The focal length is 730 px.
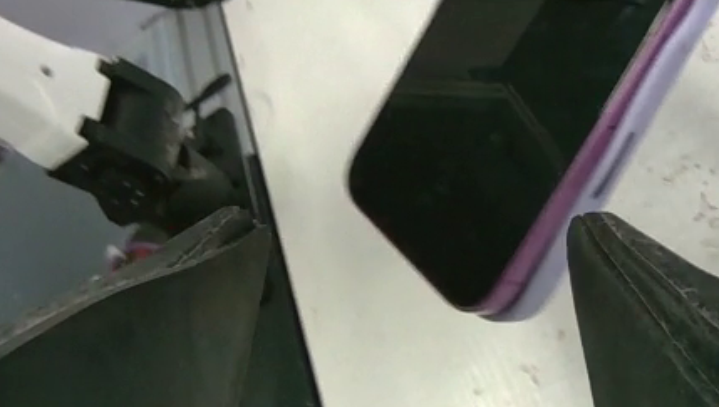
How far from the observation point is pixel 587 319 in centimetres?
13.4

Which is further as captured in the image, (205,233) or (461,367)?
(461,367)

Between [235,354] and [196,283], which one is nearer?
[196,283]

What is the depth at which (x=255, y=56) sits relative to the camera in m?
0.67

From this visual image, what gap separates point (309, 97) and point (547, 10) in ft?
1.44

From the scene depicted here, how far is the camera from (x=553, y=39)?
173 millimetres

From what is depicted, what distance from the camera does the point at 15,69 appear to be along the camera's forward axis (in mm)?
436

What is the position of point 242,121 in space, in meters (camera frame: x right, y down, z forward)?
(-0.099, -0.071, 0.631)

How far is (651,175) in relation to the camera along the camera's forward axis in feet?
1.36

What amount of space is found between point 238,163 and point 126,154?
0.450 ft

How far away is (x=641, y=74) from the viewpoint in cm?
15.5

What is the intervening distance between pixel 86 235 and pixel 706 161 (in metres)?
0.52

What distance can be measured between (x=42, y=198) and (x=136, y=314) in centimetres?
69.7

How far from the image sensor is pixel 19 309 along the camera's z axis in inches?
26.40

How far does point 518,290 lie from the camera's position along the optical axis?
17.1 cm

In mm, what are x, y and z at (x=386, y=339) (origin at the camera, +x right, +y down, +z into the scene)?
(18, 83, 463)

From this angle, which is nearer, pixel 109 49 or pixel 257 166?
pixel 257 166
